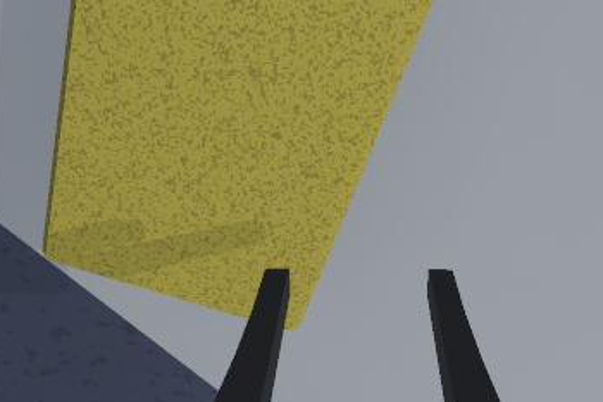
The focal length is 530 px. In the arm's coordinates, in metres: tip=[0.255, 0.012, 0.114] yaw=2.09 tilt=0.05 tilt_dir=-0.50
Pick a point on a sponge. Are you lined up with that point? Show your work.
Sponge: pixel (223, 64)
Spot straight below the gripper: (368, 138)
Error right in the image ≈ -0.028 m
Error up in the image ≈ 0.029 m
Image right, in the arm's axes = (cos(yaw), sin(yaw)) = (cos(2.09), sin(2.09)) = (-0.496, 0.868)
Image up, in the arm's axes = (-sin(yaw), cos(yaw)) = (-0.868, -0.496)
Move = error right × image right + error up × image up = -0.028 × (-0.496, 0.868) + 0.029 × (-0.868, -0.496) = (-0.011, -0.039) m
Target = tip + move = (0.255, 0.012) + (-0.011, -0.039) = (0.244, -0.027) m
Distance to move = √((-0.011)² + (-0.039)²) = 0.041 m
Lined up (within 0.02 m)? 0.041 ≥ 0.02, so no
